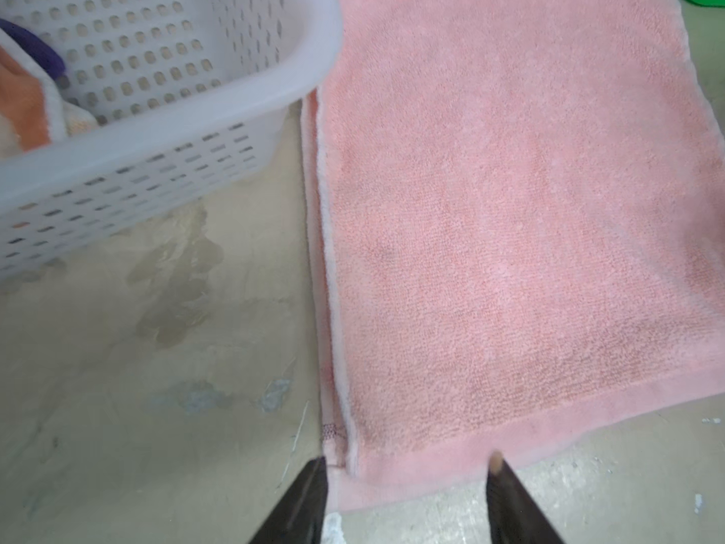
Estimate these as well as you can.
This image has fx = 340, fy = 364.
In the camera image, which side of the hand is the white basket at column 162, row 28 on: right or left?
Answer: left
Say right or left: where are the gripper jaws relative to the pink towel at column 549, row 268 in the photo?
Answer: left
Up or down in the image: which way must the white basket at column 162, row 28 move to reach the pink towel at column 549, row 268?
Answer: down
